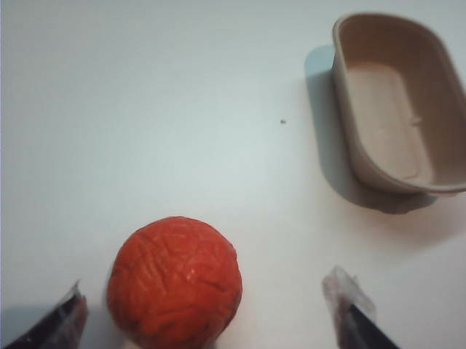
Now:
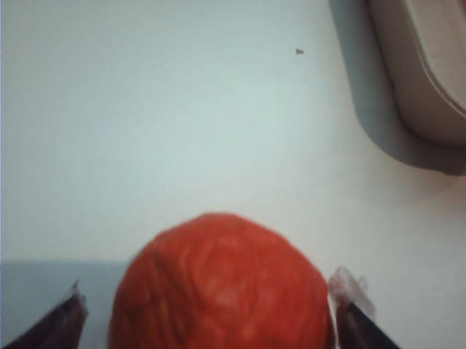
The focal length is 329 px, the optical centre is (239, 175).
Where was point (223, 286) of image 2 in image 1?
[218, 260]
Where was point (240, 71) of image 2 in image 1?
[241, 134]
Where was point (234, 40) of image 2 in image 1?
[238, 113]
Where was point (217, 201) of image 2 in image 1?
[220, 221]
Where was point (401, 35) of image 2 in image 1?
[348, 117]
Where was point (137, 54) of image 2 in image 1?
[172, 121]
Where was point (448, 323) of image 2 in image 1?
[374, 314]
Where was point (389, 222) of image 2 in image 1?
[337, 243]
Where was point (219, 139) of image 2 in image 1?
[224, 180]
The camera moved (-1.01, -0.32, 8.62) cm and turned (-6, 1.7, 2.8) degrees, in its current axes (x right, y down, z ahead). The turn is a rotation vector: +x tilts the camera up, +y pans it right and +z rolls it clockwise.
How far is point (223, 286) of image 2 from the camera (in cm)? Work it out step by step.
In image 1: (218, 260)
Lens distortion: small
Corrected for the turn = (218, 260) rotated by (6, -1.7, -2.8) degrees = (212, 225)
Parallax in y = 225 − 286 = -61 px
Pixels from centre = 225 − 175 = 50 px
Depth = (focal length × move down − pixels from centre × move ahead) ÷ parallax = (329 × (-0.32) − 50 × 8.62) ÷ (-61) = (-105.28 − 431) ÷ (-61) = -536.28 ÷ (-61) = 8.8 cm
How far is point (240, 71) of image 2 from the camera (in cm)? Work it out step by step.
In image 1: (241, 134)
Lens distortion: small
Corrected for the turn = (241, 134) rotated by (6, -1.7, -2.8) degrees = (228, 99)
Parallax in y = 99 − 71 = 28 px
Pixels from centre = 99 − 175 = -76 px
Depth = (focal length × move down − pixels from centre × move ahead) ÷ parallax = (329 × (-0.32) − (-76) × 8.62) ÷ 28 = (-105.28 − (-655.12)) ÷ 28 = 549.84 ÷ 28 = 19.6 cm
